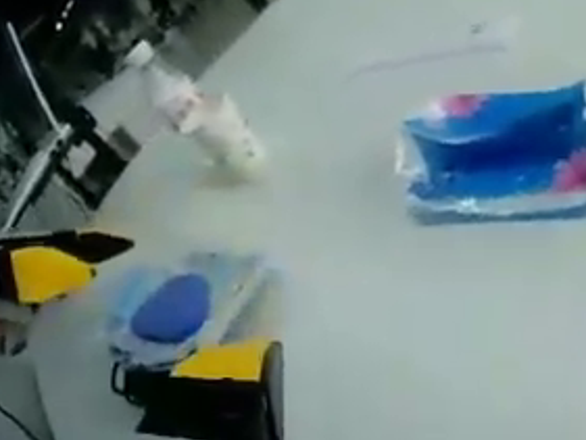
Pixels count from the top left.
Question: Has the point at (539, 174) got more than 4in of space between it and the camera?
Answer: Yep

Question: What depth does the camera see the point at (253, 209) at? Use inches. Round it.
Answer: I'd estimate 17in.

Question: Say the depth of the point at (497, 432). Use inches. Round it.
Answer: It's roughly 7in from the lens.

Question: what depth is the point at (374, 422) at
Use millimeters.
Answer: That's 217mm.

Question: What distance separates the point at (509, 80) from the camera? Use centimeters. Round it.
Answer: The camera is 30cm from the point at (509, 80).

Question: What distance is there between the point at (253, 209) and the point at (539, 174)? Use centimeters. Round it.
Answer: ~27cm

